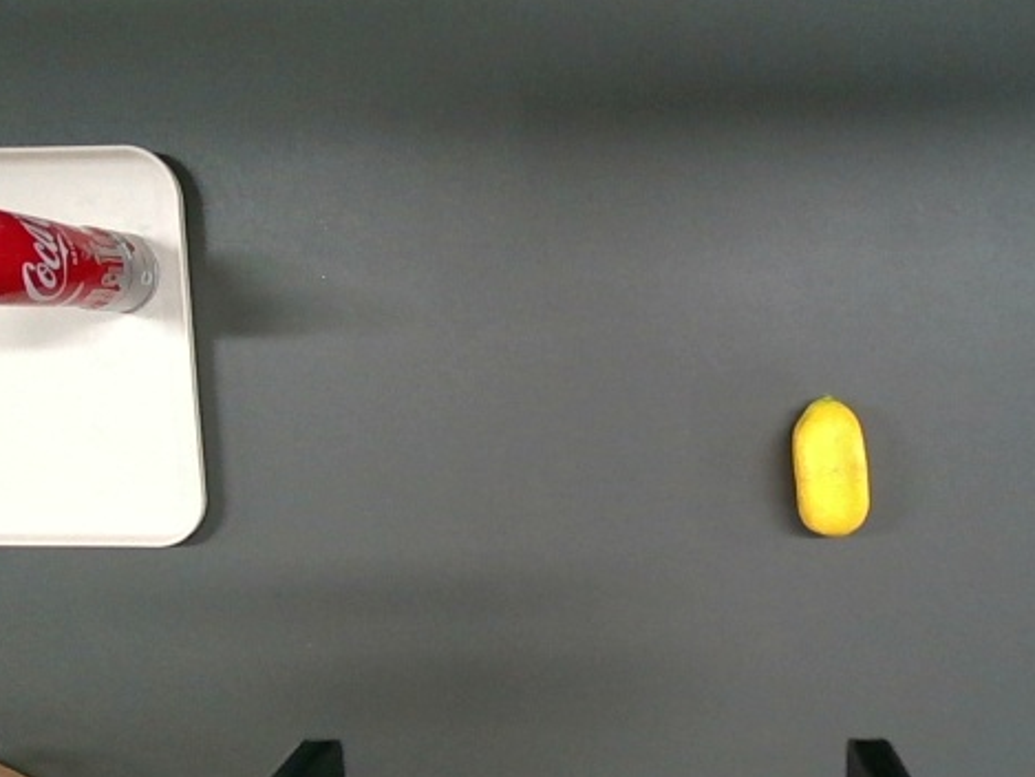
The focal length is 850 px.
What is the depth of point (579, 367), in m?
0.564
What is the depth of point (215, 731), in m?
0.609
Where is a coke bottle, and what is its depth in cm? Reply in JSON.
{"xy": [40, 263], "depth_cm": 46.9}
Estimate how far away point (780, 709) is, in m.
0.590
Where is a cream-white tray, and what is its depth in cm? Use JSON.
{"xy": [56, 442], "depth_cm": 58.5}
